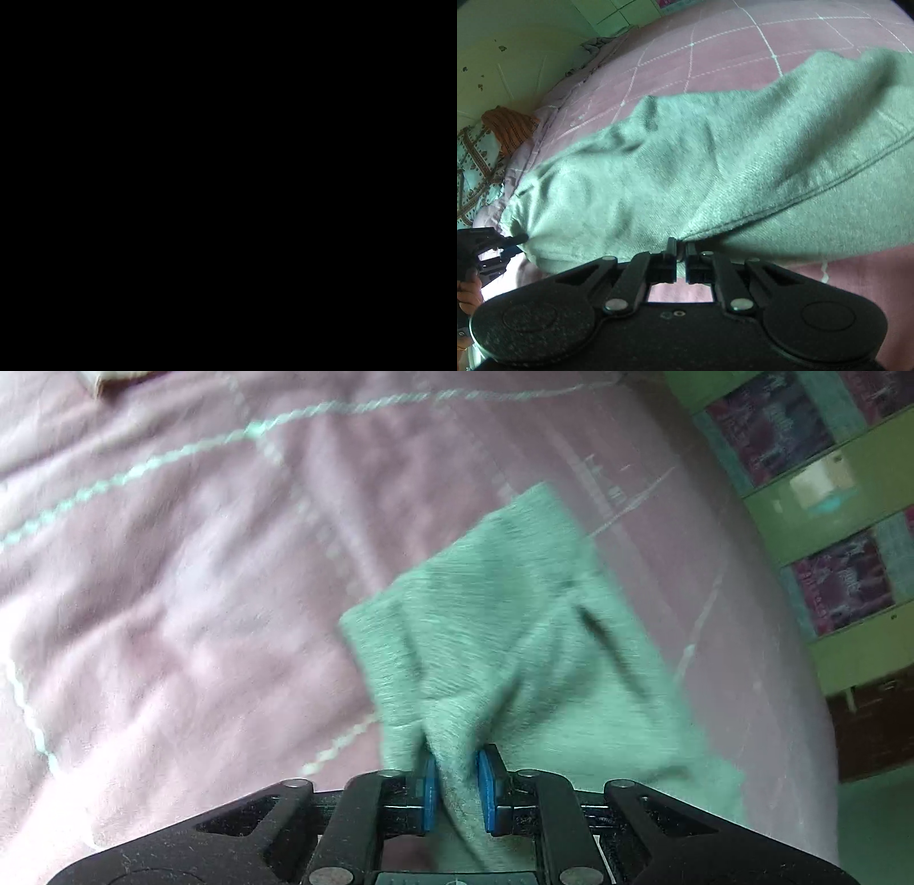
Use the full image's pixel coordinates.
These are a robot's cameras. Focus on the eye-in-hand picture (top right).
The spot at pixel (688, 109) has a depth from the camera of 228 millimeters.
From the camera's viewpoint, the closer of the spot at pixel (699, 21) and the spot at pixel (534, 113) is the spot at pixel (699, 21).
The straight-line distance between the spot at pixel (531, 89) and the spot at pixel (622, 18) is 1103 millimeters.
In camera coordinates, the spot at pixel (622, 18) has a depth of 1345 millimeters.
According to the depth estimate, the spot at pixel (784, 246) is 125 millimeters from the camera.
